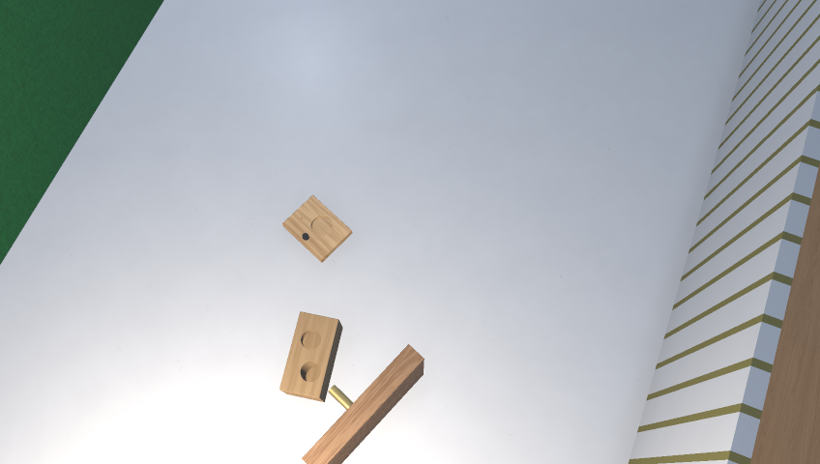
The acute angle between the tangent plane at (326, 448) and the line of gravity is 90°.
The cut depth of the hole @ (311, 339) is 0.017 m.
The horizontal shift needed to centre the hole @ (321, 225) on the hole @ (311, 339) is 0.187 m.
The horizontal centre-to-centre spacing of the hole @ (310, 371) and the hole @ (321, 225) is 0.232 m.
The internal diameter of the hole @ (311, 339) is 0.029 m.
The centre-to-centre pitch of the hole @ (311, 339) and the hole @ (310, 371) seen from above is 0.045 m.
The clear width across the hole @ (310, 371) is 0.029 m.
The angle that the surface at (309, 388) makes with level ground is 0°.
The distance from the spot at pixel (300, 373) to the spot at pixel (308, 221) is 0.246 m.
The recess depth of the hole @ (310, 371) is 0.052 m.
